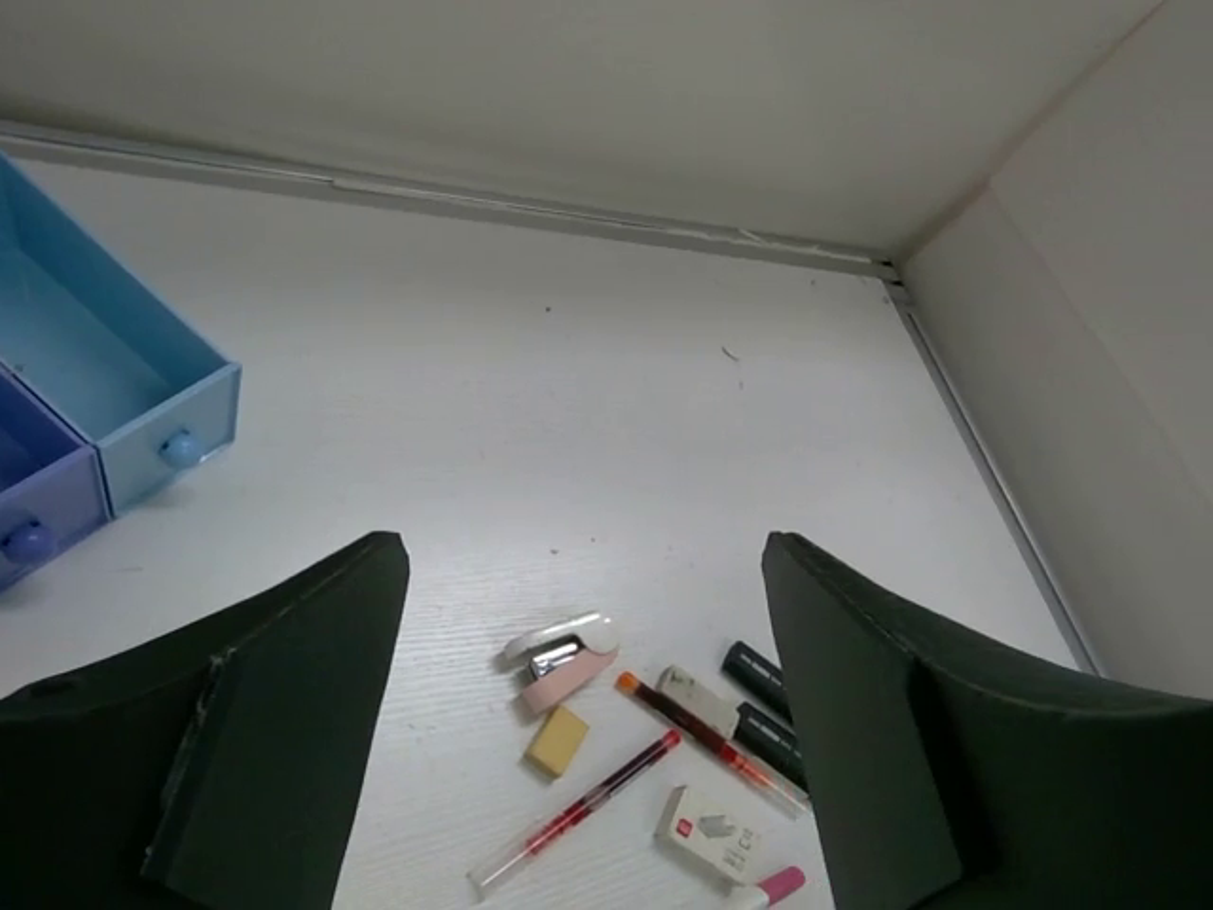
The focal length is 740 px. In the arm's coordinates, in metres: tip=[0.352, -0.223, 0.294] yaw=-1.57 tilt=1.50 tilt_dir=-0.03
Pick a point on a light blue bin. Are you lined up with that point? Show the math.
Light blue bin: pixel (114, 370)
Where the gripper would land if lowered vertically: (358, 795)
Gap right in the image ≈ -0.171 m
Gap up in the image ≈ 0.202 m
Image right, in the arm's axes = (cos(yaw), sin(yaw)) = (cos(-1.57), sin(-1.57)) = (0.001, -1.000)
Image up, in the arm's axes = (-sin(yaw), cos(yaw)) = (1.000, 0.001)
Move = gap right · image right + gap up · image up = -0.171 · (0.001, -1.000) + 0.202 · (1.000, 0.001) = (0.202, 0.171) m
New position = tip + move = (0.352, -0.223) + (0.202, 0.171) = (0.554, -0.052) m
Distance to move = √(0.202² + 0.171²) = 0.265 m
Lined up (within 0.02 m)? 0.265 ≥ 0.02, so no
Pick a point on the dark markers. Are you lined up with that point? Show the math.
Dark markers: pixel (759, 677)
Where the gripper would land if lowered vertically: (358, 795)
Gap right in the image ≈ 0.235 m
Gap up in the image ≈ 0.086 m
Image right, in the arm's axes = (cos(yaw), sin(yaw)) = (cos(-1.57), sin(-1.57)) = (0.001, -1.000)
Image up, in the arm's axes = (-sin(yaw), cos(yaw)) = (1.000, 0.001)
Move = gap right · image right + gap up · image up = 0.235 · (0.001, -1.000) + 0.086 · (1.000, 0.001) = (0.086, -0.235) m
New position = tip + move = (0.352, -0.223) + (0.086, -0.235) = (0.438, -0.458) m
Distance to move = √(0.086² + (-0.235)²) = 0.250 m
Lined up (within 0.02 m)? 0.250 ≥ 0.02, so no
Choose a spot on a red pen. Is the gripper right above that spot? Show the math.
Red pen: pixel (580, 812)
Where the gripper would land if lowered vertically: (358, 795)
Gap right in the image ≈ 0.116 m
Gap up in the image ≈ -0.001 m
Image right, in the arm's axes = (cos(yaw), sin(yaw)) = (cos(-1.57), sin(-1.57)) = (0.001, -1.000)
Image up, in the arm's axes = (-sin(yaw), cos(yaw)) = (1.000, 0.001)
Move = gap right · image right + gap up · image up = 0.116 · (0.001, -1.000) + (-0.001) · (1.000, 0.001) = (-0.001, -0.116) m
New position = tip + move = (0.352, -0.223) + (-0.001, -0.116) = (0.351, -0.339) m
Distance to move = √((-0.001)² + (-0.116)²) = 0.116 m
Lined up (within 0.02 m)? 0.116 ≥ 0.02, so no
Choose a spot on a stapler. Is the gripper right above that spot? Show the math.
Stapler: pixel (561, 660)
Where the gripper would land if lowered vertically: (358, 795)
Gap right in the image ≈ 0.096 m
Gap up in the image ≈ 0.075 m
Image right, in the arm's axes = (cos(yaw), sin(yaw)) = (cos(-1.57), sin(-1.57)) = (0.001, -1.000)
Image up, in the arm's axes = (-sin(yaw), cos(yaw)) = (1.000, 0.001)
Move = gap right · image right + gap up · image up = 0.096 · (0.001, -1.000) + 0.075 · (1.000, 0.001) = (0.075, -0.096) m
New position = tip + move = (0.352, -0.223) + (0.075, -0.096) = (0.427, -0.319) m
Distance to move = √(0.075² + (-0.096)²) = 0.122 m
Lined up (within 0.02 m)? 0.122 ≥ 0.02, so no
